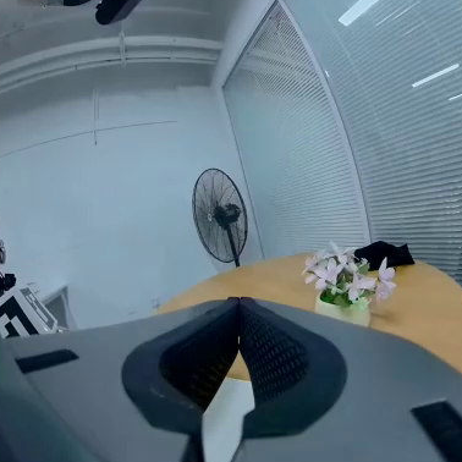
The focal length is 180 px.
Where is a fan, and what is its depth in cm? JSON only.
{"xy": [218, 205], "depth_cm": 155.4}
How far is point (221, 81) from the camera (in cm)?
179.0
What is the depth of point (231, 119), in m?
1.814
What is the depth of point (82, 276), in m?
1.366
